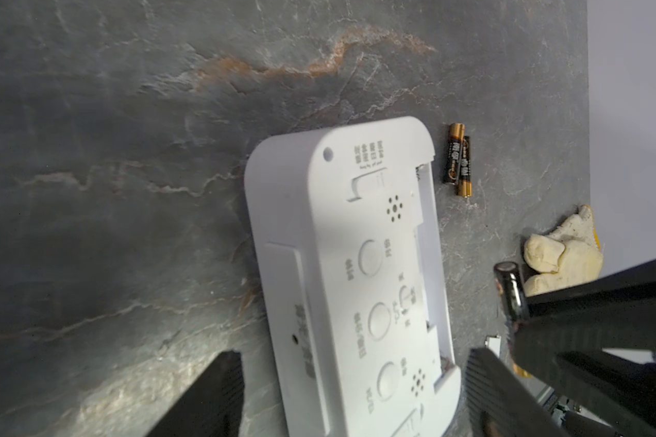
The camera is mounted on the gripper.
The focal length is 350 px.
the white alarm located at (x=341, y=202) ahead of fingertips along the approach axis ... 4 cm
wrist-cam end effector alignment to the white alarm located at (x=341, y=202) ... 0 cm to the left, then 3 cm up
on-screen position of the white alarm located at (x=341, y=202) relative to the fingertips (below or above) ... above
